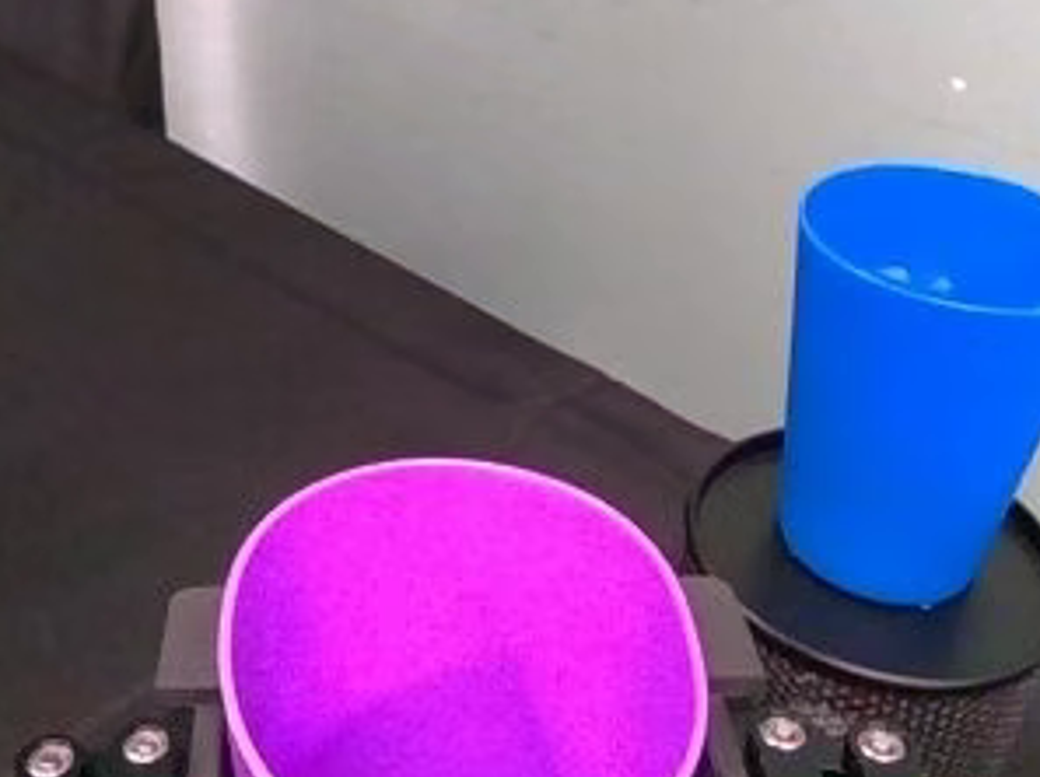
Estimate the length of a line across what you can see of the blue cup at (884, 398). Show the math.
Actual size ≈ 9.5 cm
Edge pixels: (805, 563), (993, 176)
Size in the image = sqrt((993 - 805)^2 + (563 - 176)^2) = 430 px
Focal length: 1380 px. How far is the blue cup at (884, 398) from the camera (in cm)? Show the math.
Depth = focal length * actual size / size in the image = 1380 * 9.5 / 430 = 30.5 cm
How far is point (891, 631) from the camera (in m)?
0.290
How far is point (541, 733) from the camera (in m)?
0.168
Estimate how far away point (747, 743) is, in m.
0.141
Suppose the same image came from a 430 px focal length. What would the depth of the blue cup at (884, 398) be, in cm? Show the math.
Depth = focal length * actual size / size in the image = 430 * 9.5 / 430 = 9.5 cm
